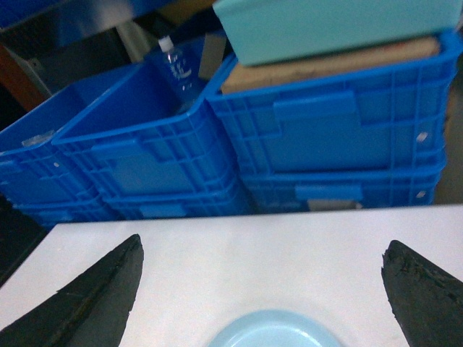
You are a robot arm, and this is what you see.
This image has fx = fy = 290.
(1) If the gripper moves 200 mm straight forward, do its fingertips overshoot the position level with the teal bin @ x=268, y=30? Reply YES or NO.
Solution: NO.
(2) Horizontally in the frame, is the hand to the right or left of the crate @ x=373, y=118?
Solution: left
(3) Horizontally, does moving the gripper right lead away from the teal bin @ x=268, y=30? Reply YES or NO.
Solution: NO.
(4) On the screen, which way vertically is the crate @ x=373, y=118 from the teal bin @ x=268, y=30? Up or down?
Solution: down
